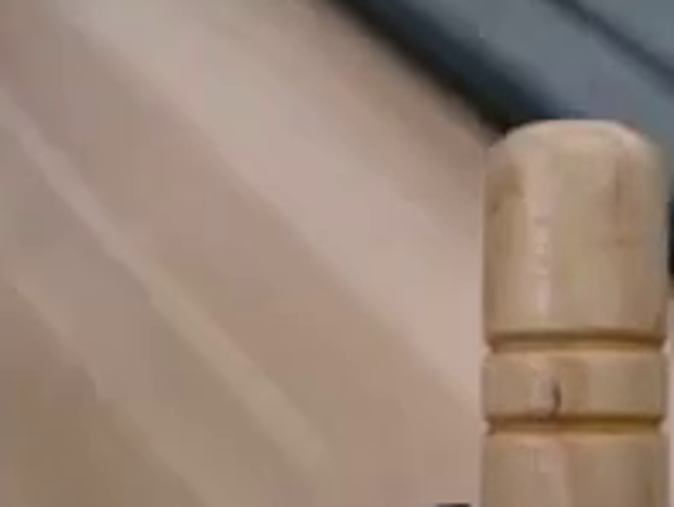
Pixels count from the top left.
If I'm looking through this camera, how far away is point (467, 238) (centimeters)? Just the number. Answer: 41.1
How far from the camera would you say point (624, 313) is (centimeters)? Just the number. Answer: 9.6
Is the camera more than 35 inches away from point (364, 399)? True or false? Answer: false
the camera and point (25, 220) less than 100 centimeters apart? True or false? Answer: true
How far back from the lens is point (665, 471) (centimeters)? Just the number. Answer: 9.5
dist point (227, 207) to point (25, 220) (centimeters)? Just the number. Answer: 6.9
